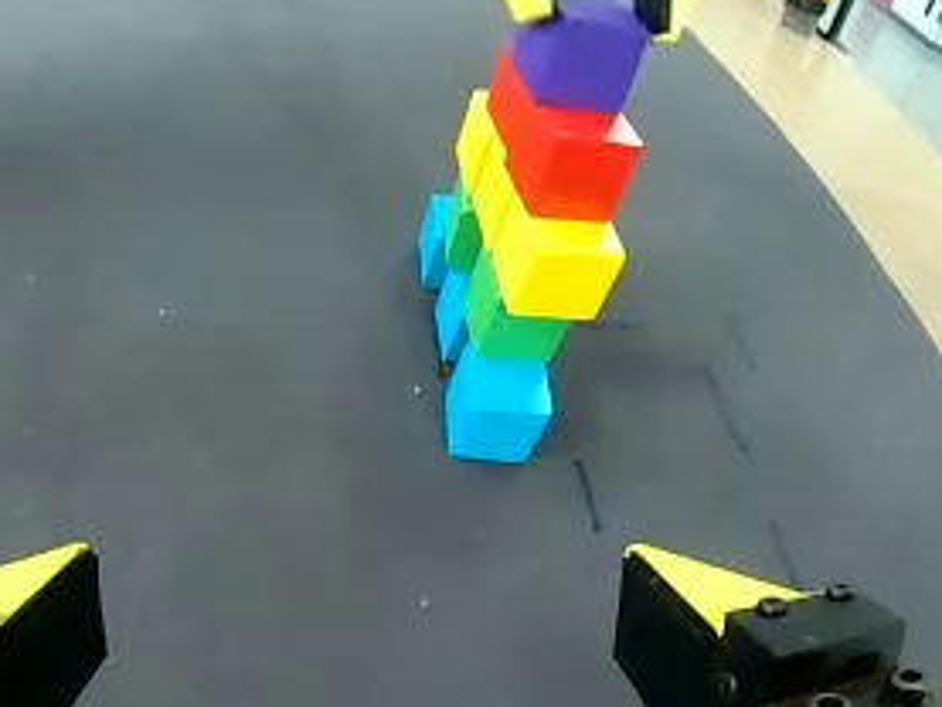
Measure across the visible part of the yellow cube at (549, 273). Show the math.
Physical size ≈ 2.9 cm
Edge pixels: (539, 316), (561, 223)
Size in the image = √((561 − 539)² + (316 − 223)²) = 96 px
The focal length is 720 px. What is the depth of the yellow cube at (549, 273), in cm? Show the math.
Depth = focal length × physical size ÷ size in the image = 720 × 2.9 ÷ 96 = 21.8 cm
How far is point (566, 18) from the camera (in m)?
0.184
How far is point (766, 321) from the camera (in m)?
0.347
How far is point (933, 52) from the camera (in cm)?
294.7
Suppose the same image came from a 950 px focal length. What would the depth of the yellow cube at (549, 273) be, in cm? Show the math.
Depth = focal length × physical size ÷ size in the image = 950 × 2.9 ÷ 96 = 28.7 cm
